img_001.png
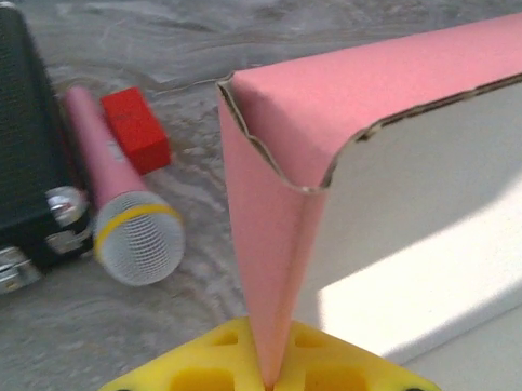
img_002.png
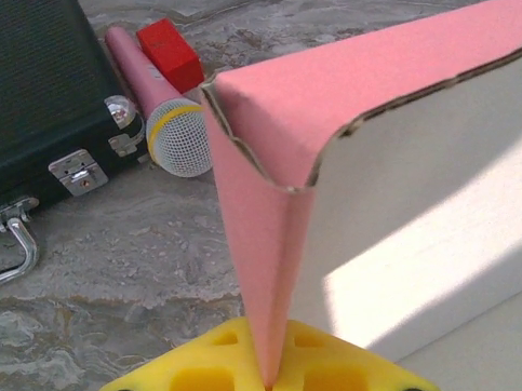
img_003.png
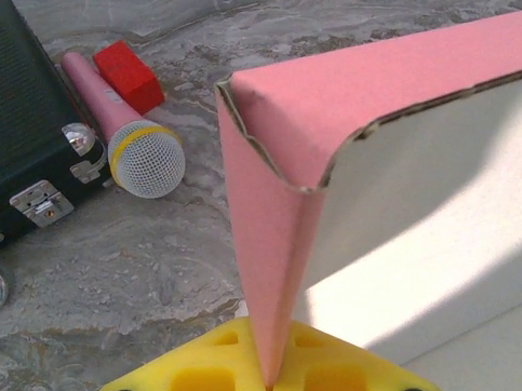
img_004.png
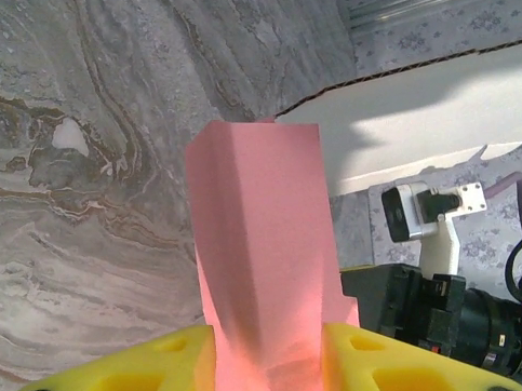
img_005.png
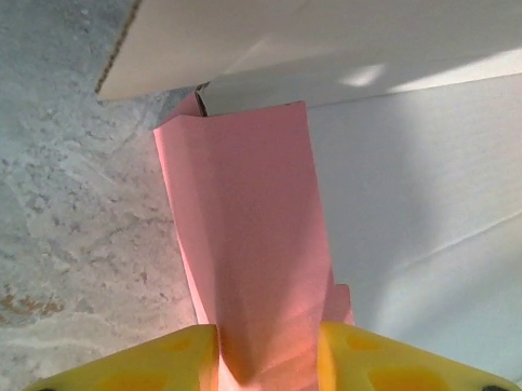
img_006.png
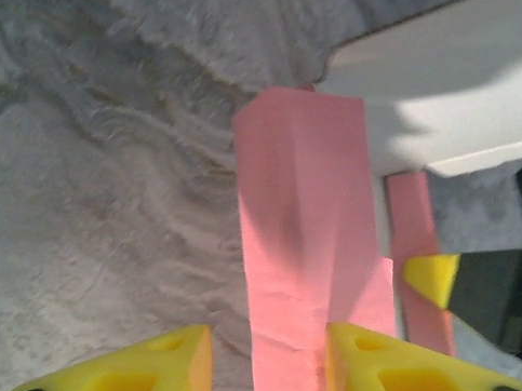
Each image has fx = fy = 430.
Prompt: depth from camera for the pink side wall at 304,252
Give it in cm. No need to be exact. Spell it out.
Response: Nine centimetres

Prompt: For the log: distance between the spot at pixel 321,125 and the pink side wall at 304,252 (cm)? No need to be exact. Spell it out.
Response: Three centimetres

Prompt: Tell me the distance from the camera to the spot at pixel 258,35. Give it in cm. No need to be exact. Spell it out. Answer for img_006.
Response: Twenty-two centimetres

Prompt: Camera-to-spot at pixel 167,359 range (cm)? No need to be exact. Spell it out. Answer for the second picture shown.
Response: Seven centimetres

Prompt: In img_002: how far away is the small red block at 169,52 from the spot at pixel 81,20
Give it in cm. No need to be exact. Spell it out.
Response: Seven centimetres

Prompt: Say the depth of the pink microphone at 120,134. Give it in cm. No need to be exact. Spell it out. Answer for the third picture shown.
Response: Twenty-eight centimetres

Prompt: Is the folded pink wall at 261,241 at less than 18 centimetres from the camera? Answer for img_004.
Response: Yes

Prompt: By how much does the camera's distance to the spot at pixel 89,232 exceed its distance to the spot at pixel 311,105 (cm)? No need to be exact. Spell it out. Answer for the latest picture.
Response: Four centimetres

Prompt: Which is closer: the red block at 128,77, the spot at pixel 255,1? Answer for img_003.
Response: The red block at 128,77

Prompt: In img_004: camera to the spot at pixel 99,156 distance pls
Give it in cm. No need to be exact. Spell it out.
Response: Twenty-three centimetres

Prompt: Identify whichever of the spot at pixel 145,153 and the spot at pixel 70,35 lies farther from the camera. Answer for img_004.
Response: The spot at pixel 145,153

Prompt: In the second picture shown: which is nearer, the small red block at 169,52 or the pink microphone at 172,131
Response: The pink microphone

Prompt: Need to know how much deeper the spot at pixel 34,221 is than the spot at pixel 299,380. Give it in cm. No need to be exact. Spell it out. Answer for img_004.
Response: Ten centimetres

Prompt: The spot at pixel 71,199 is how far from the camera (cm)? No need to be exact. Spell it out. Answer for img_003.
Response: Thirty centimetres

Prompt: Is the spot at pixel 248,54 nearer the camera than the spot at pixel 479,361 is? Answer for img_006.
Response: Yes

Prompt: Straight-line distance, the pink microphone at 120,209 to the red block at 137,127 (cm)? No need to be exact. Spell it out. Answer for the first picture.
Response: Eight centimetres

